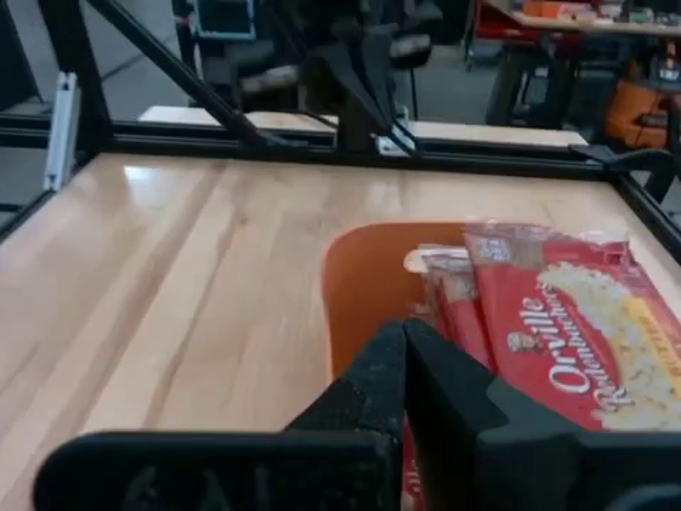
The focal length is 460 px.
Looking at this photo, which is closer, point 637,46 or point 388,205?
point 388,205

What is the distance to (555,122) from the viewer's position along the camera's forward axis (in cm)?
257.7

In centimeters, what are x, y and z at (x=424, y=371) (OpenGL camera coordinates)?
(1.5, -2.0, -8.0)

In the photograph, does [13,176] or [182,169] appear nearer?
[182,169]

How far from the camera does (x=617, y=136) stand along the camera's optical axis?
8.463 feet

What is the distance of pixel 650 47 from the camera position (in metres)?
2.592

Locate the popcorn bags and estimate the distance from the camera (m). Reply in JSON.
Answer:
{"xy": [607, 348], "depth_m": 0.204}

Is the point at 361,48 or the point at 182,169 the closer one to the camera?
the point at 361,48

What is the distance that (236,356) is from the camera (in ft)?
1.203

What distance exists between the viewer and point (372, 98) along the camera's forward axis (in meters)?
0.354

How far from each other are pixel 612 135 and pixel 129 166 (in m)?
2.772

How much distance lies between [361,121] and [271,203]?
222mm

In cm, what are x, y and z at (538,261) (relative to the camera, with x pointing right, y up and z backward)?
(10.6, -0.3, -24.3)

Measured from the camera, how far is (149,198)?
1.814 ft

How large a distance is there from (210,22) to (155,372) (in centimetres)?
243.8

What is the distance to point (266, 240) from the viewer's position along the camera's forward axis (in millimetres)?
493

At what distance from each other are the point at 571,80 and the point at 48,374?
279.3 cm

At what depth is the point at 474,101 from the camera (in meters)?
3.134
